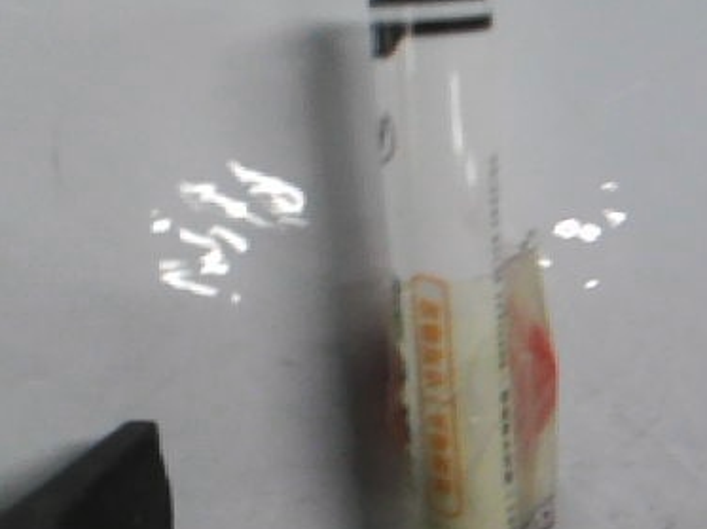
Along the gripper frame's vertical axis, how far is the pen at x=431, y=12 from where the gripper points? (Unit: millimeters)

The gripper's vertical error to the pen at x=431, y=12, expressed in its own frame, is 57 mm up.

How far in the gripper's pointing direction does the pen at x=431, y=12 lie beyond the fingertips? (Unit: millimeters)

Only counting the approach direction, the pen at x=431, y=12 is forward of the fingertip plane by 17 mm.

